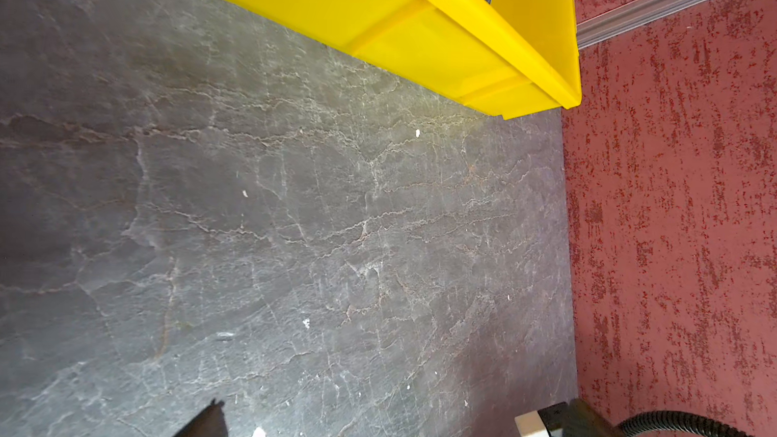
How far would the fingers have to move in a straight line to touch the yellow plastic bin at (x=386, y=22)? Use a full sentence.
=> From the end effector fingertips to the yellow plastic bin at (x=386, y=22) it is 19.8cm.
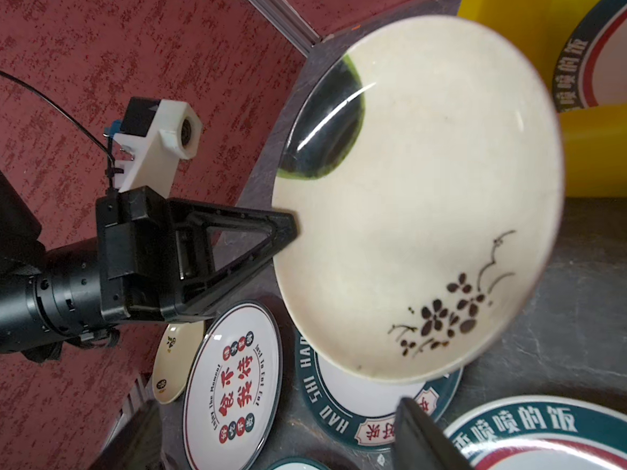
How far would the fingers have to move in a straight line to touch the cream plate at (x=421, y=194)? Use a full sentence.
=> From the end effector fingertips to the cream plate at (x=421, y=194) it is 11.0cm.
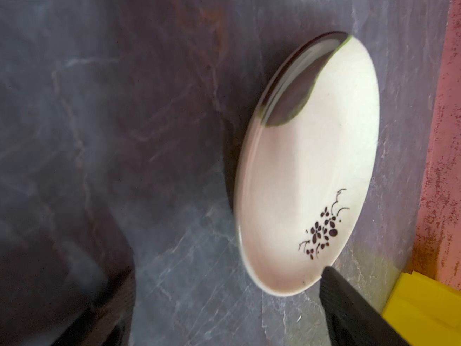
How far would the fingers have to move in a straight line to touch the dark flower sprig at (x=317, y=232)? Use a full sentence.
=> From the end effector fingertips to the dark flower sprig at (x=317, y=232) it is 11.2cm.
